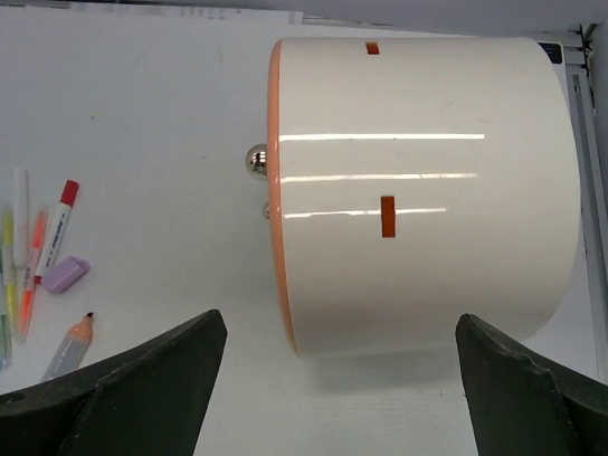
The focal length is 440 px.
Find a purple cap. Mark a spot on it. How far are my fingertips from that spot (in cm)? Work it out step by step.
Where the fingertips would meet: at (339, 323), depth ≈ 14.9 cm
Purple cap: at (60, 278), depth ≈ 45.3 cm
Ahead = object depth - fingertip depth = 45.3 - 14.9 = 30.4 cm
Right of the fingertips ≈ -30.4 cm
Down from the fingertips ≈ -1.3 cm
Straight-line distance = sqrt(ahead^2 + right^2 + down^2) = sqrt(30.4^2 + (-30.4)^2 + (-1.3)^2) = 43.0 cm
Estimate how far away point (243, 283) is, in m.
0.469
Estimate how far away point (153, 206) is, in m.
0.496
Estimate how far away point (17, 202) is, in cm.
49.5
